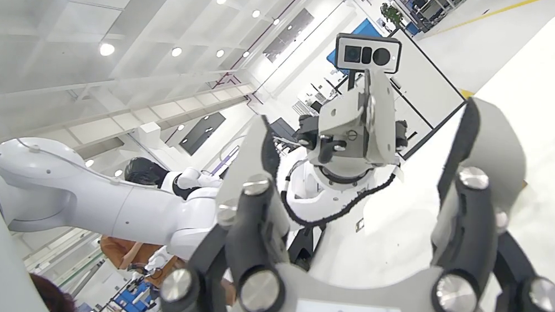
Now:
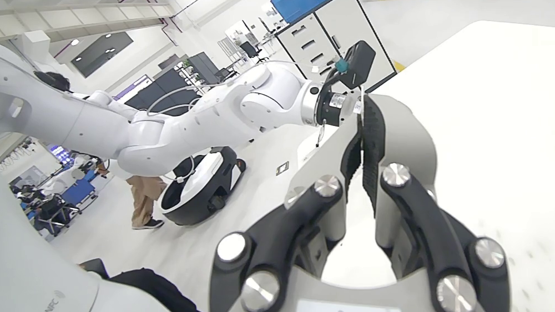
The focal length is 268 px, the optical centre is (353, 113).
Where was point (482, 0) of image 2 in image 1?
[551, 3]
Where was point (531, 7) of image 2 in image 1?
out of view
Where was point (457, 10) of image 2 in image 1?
[523, 21]
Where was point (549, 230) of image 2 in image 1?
out of view
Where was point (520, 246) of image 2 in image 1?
out of view
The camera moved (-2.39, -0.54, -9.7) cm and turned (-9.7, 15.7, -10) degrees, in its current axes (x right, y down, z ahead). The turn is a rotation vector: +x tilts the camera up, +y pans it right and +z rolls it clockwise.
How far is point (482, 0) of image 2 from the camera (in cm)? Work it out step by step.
Same point in image 1: (551, 3)
Lens distortion: small
With the camera's turn undone = (551, 3) rotated by (9.7, -15.7, 10) degrees = (481, -4)
Shift in y = -4 − 0 = -4 px, too small to triangulate
Depth by eye ≈ 289.6 cm
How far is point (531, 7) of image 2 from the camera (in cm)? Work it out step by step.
Same point in image 1: out of view, so can't triangulate
Depth by eye ≈ 215.9 cm
